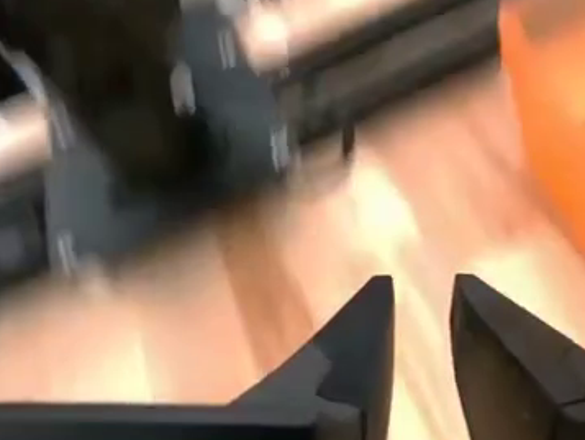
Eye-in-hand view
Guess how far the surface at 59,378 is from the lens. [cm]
23.7 centimeters.
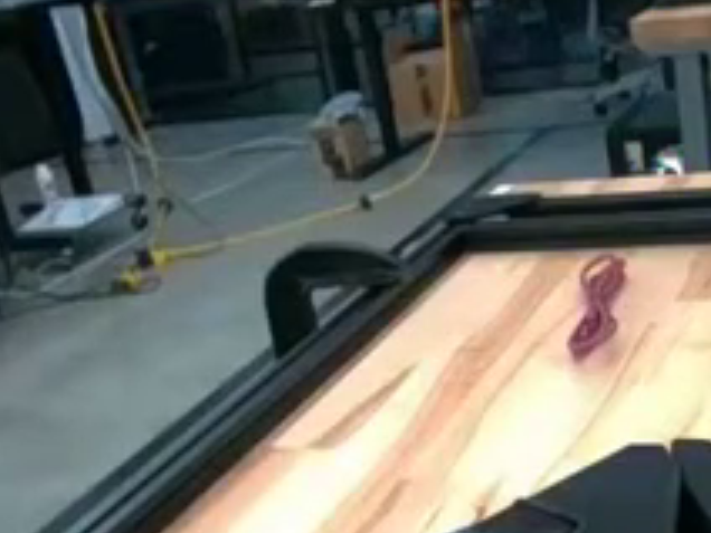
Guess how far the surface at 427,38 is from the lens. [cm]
514.4 centimeters.
